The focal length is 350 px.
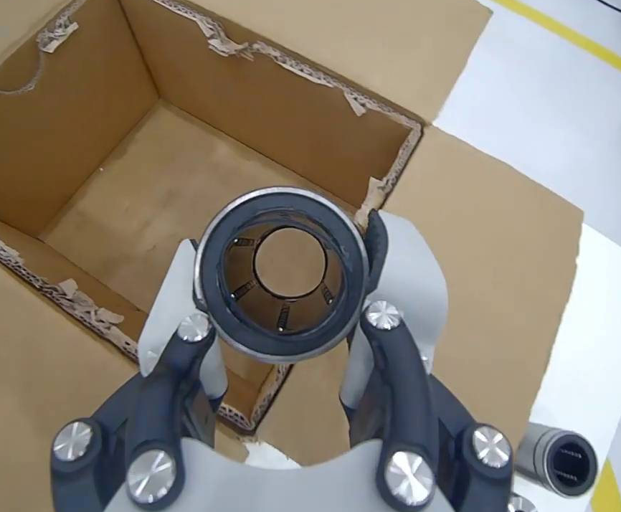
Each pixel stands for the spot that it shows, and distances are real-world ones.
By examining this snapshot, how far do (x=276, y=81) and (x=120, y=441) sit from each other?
0.900 ft

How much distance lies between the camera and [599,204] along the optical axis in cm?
116.1

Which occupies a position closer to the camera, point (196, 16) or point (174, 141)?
point (196, 16)

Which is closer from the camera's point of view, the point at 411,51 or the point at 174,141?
the point at 411,51

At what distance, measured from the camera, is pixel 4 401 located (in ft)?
0.561

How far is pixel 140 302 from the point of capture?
13.21 inches

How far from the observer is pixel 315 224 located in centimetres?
10.2

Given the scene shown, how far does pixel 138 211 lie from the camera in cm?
36.2

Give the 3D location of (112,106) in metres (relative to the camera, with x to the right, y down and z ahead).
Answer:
(-0.212, -0.158, 0.341)

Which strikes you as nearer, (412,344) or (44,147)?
(412,344)

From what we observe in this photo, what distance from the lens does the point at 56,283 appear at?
20.6 cm

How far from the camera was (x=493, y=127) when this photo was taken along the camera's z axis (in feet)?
3.959

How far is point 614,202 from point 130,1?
1.515 meters

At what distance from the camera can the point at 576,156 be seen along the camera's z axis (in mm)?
1203

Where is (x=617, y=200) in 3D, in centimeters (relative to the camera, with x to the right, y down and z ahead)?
(107.6, -19.3, 117.0)

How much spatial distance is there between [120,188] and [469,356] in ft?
1.220

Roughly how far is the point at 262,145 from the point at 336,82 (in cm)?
15.0

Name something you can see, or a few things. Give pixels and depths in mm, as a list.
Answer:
- box [29, 113]: 266 mm
- hollow metal cylinder [286, 328]: 102 mm
